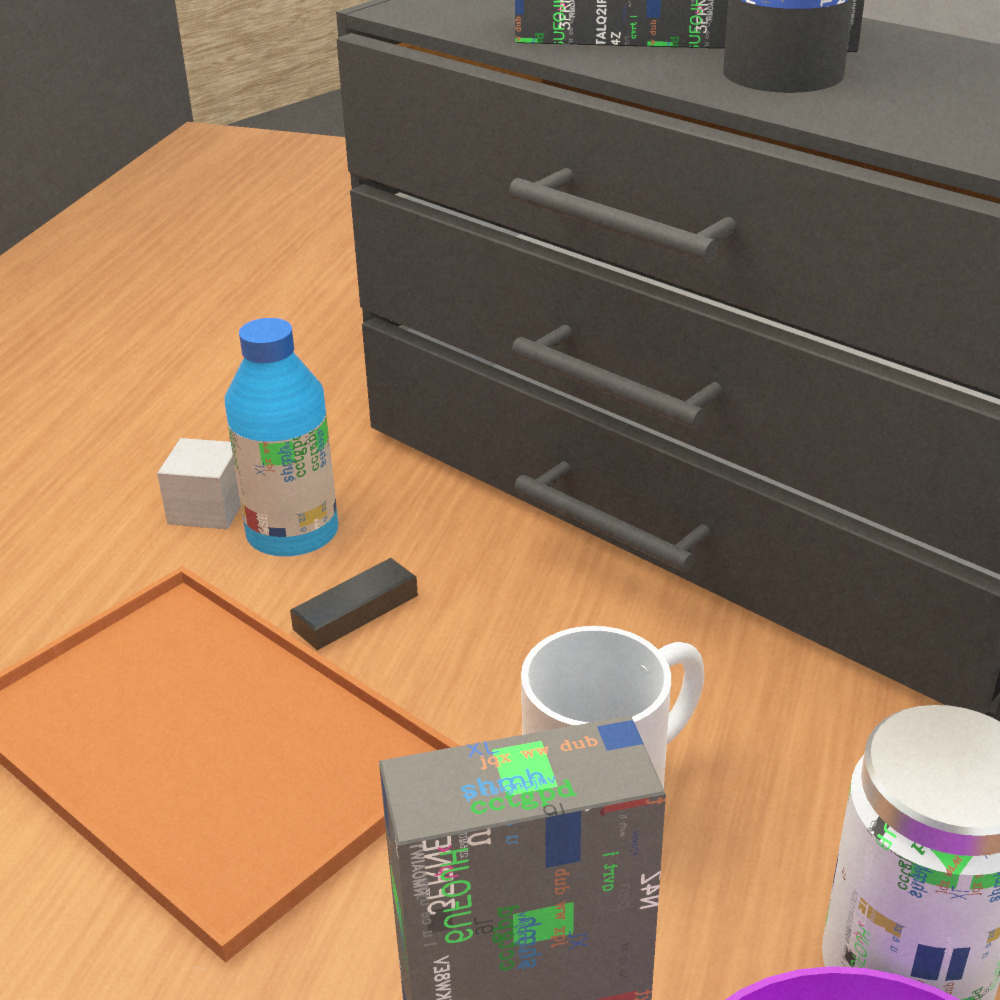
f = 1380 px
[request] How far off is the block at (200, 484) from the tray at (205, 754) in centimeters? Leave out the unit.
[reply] 20.3
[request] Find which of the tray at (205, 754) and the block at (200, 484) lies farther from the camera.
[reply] block
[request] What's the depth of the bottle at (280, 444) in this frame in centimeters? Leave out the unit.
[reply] 79.5
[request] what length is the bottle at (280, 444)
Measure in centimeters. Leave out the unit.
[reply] 14.6
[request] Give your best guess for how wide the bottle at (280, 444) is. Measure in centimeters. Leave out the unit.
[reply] 5.6
